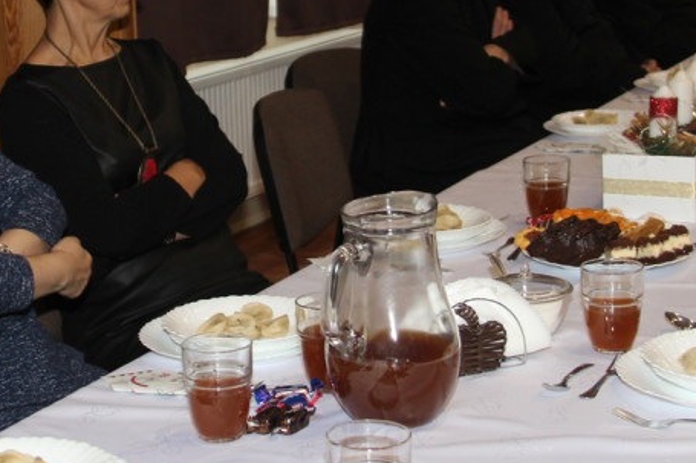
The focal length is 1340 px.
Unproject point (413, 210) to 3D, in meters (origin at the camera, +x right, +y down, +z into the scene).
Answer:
(0.07, -0.02, 1.37)

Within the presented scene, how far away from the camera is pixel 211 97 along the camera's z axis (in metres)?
4.72

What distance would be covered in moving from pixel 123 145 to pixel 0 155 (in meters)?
0.33

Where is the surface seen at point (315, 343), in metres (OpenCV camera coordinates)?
(-0.04, 0.12, 1.51)

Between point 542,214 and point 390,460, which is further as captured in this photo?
point 542,214

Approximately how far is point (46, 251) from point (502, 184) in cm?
87

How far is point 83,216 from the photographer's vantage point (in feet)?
8.16

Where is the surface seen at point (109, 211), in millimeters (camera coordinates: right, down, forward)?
(-444, -36, 2486)

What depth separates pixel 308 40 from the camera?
17.4 feet

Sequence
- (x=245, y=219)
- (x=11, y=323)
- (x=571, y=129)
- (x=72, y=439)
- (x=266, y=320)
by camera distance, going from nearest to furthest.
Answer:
(x=72, y=439), (x=266, y=320), (x=11, y=323), (x=571, y=129), (x=245, y=219)

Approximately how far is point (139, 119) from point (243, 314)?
1.07 m

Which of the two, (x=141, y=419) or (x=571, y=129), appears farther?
(x=571, y=129)

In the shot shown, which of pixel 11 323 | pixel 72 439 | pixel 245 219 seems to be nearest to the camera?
pixel 72 439

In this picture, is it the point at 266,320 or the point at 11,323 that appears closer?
the point at 266,320

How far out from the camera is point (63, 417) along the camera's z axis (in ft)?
4.98

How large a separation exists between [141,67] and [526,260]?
1.19 m

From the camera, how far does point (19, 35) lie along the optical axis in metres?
3.39

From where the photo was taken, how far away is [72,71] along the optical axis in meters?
2.62

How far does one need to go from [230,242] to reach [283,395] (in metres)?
1.29

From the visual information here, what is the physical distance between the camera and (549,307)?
5.52 feet

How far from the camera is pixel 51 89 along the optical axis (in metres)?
2.53

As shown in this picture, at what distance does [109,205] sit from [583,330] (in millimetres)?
1064

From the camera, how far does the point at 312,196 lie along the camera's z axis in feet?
9.92
